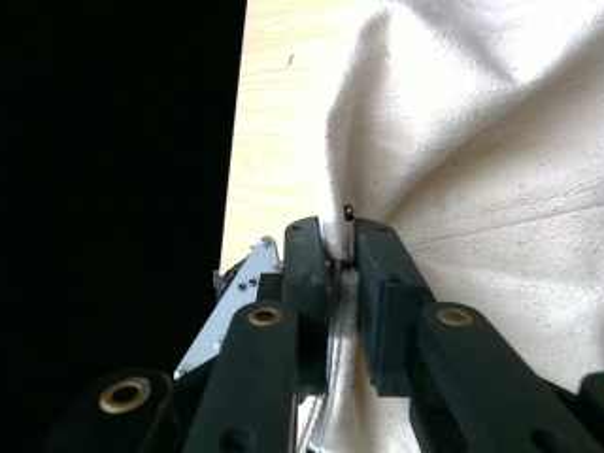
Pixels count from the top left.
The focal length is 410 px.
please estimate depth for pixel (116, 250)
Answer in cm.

83.0 cm.

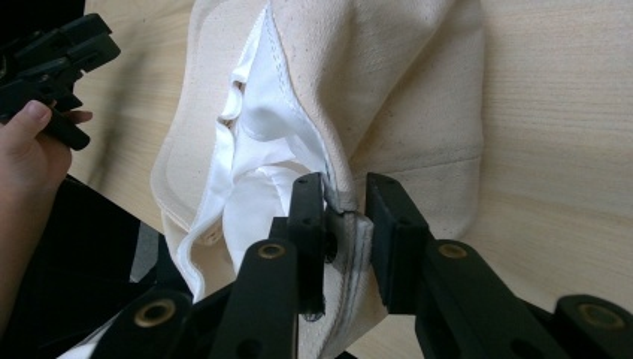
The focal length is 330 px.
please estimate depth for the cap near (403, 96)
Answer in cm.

12.5 cm.

